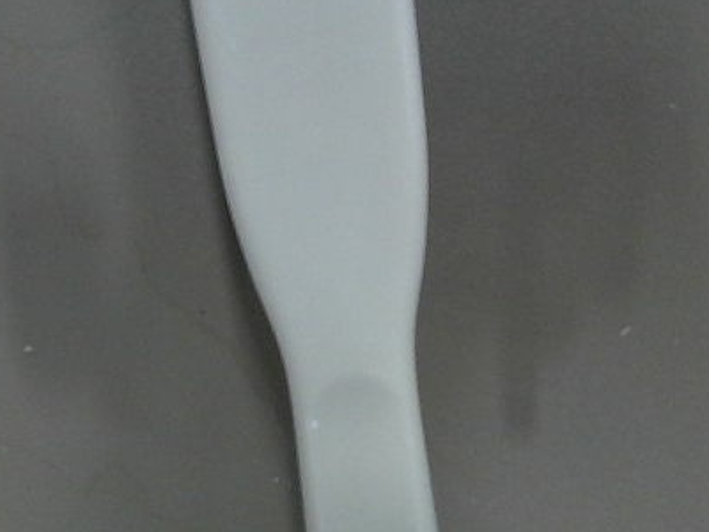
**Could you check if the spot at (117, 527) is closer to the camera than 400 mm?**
Yes.

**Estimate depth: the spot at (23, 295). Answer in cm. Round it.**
It's 20 cm away.

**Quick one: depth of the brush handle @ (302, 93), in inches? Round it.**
Around 6 in.

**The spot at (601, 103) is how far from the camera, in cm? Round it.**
It's about 20 cm away.

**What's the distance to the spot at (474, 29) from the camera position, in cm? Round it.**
Somewhere near 19 cm.

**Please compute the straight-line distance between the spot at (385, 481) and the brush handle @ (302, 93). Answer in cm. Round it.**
About 8 cm.

